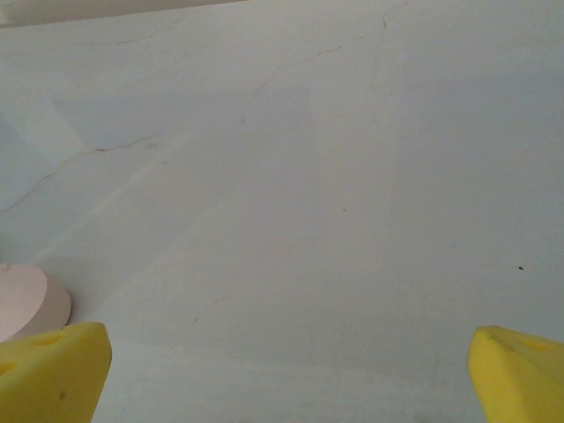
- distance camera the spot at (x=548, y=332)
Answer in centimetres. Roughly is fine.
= 14
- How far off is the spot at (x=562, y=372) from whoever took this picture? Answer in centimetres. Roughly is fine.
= 7
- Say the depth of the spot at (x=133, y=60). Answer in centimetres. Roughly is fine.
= 34
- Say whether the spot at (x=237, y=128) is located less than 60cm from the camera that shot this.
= yes
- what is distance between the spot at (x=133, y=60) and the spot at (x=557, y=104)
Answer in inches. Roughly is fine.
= 14
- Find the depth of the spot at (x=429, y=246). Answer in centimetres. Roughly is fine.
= 17
